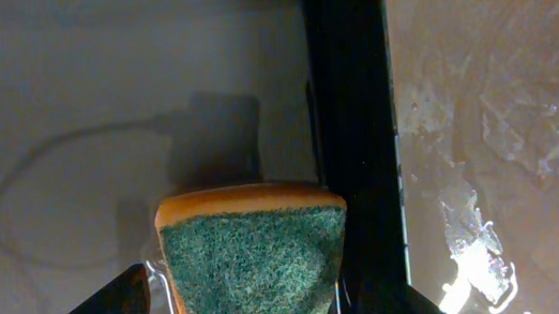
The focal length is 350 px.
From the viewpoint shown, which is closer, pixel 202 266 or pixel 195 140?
pixel 202 266

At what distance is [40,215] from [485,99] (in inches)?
6.27

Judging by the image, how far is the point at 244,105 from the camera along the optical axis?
0.12 metres

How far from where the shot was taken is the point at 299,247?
0.09 metres

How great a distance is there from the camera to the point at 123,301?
0.07 metres

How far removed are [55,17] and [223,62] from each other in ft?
0.17

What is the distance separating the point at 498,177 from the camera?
0.14 metres

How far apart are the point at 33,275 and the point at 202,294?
0.202ft

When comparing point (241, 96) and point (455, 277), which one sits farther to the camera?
point (455, 277)

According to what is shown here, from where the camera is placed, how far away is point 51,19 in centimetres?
10.2

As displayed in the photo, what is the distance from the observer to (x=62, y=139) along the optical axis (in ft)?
0.34

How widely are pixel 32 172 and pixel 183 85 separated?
5.5 centimetres

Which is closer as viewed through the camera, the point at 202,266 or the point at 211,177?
the point at 202,266

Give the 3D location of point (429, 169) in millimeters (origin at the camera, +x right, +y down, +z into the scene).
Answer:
(55, 5, 130)

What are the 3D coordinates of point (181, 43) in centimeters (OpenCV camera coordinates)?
(-3.2, -3.6, 11.0)

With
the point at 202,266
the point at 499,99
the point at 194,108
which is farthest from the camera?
the point at 499,99

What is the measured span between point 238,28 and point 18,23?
67mm

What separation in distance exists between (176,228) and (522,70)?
0.13 metres

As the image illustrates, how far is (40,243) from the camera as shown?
0.11 metres

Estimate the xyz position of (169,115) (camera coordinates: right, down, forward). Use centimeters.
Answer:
(-3.6, -1.4, 11.1)

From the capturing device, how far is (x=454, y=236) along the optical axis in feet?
0.44

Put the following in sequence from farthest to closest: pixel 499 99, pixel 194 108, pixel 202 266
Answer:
1. pixel 499 99
2. pixel 194 108
3. pixel 202 266

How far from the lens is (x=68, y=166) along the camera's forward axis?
0.349 ft
